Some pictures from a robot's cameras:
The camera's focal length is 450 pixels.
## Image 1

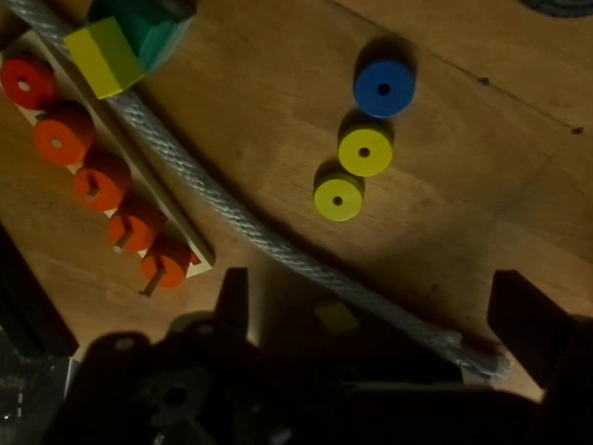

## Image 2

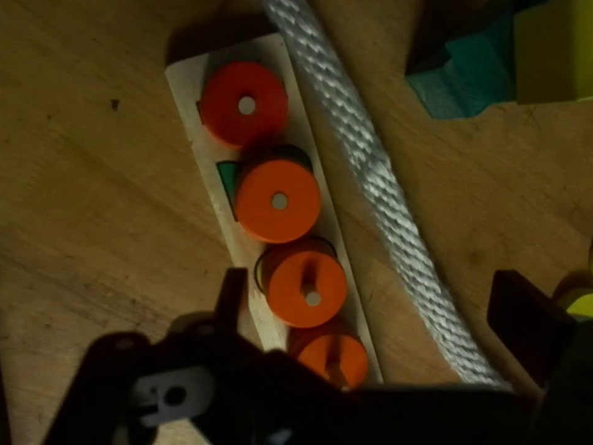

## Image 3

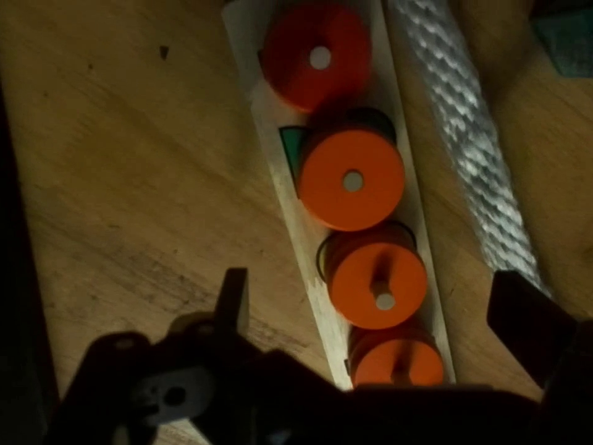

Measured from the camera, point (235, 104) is 17.4 cm away.
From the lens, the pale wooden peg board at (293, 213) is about 17.7 cm away.
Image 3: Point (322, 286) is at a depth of 18.7 cm.
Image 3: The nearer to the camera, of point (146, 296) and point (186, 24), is point (186, 24).
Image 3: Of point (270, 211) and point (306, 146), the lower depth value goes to point (306, 146).
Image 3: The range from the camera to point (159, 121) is 17.4 cm.
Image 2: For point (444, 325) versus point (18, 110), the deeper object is point (444, 325).
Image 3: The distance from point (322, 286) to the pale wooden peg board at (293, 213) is 3.4 cm.
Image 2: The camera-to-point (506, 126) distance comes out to 23.9 cm.
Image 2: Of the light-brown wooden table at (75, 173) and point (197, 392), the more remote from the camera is the light-brown wooden table at (75, 173).
